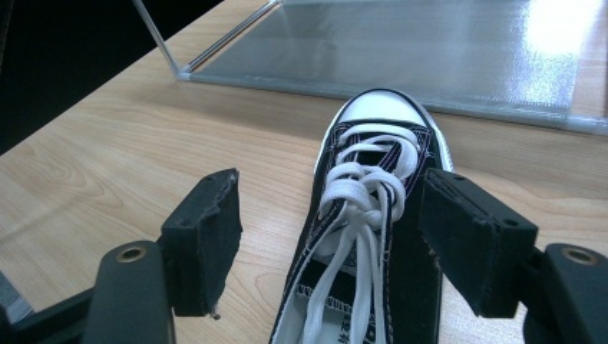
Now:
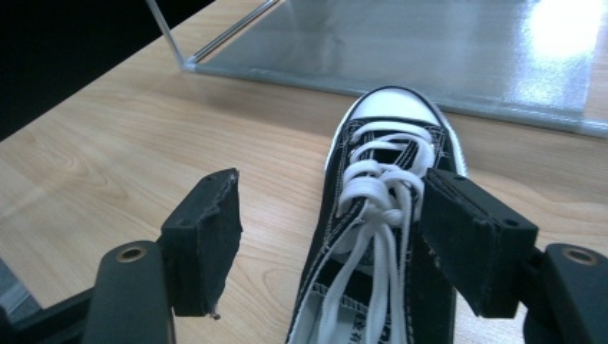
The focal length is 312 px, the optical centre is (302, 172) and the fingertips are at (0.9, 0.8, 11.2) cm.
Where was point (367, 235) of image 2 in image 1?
[350, 237]
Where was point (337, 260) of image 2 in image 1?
[322, 261]
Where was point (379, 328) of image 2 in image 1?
[363, 329]
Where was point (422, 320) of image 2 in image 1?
[403, 319]
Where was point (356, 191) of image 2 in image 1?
[336, 193]
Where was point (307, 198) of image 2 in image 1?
[299, 202]
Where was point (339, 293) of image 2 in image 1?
[323, 294]
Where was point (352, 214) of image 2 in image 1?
[331, 215]
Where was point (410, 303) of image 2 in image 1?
[389, 302]
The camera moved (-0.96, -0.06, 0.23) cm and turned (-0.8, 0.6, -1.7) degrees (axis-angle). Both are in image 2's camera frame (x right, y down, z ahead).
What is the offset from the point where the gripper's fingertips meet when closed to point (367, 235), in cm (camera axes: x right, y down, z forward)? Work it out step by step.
Match in image 1: (350, 237)
Lens distortion: small
Without the rotation = (350, 237) rotated by (0.8, -0.6, 1.7) degrees = (345, 234)
Disparity in x = 345 − 367 = -22 px
Pixels from centre = 345 − 302 = 43 px
Depth = (focal length × move right − pixels from centre × move ahead) / disparity = (312 × (-0.96) − 43 × 0.23) / (-22) = (-299.52 − 9.89) / (-22) = -309.41 / (-22) = 14.1 cm
Right of the camera = (x − centre x) × depth / focal length = (367 − 302) × 14.1 / 312 = 2.9 cm
Down from the camera = (y − centre y) × depth / focal length = (235 − 172) × 14.1 / 312 = 2.8 cm
Offset = (right, down, depth) − fingertips = (2.9, 2.8, 14.1) − (0.9, 0.8, 11.2) = (2.0, 2.0, 2.9) cm
Between the fingers? no
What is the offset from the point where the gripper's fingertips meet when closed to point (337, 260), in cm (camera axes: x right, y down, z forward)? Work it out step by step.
Match in image 1: (322, 261)
Lens distortion: small
Without the rotation = (322, 261) rotated by (0.8, -0.6, 1.7) degrees = (316, 257)
Disparity in x = 316 − 337 = -21 px
Pixels from centre = 316 − 302 = 14 px
Depth = (focal length × move right − pixels from centre × move ahead) / disparity = (312 × (-0.96) − 14 × 0.23) / (-21) = (-299.52 − 3.22) / (-21) = -302.74 / (-21) = 14.4 cm
Right of the camera = (x − centre x) × depth / focal length = (337 − 302) × 14.4 / 312 = 1.6 cm
Down from the camera = (y − centre y) × depth / focal length = (260 − 172) × 14.4 / 312 = 4.1 cm
Offset = (right, down, depth) − fingertips = (1.6, 4.1, 14.4) − (0.9, 0.8, 11.2) = (0.7, 3.3, 3.2) cm
Between the fingers? no
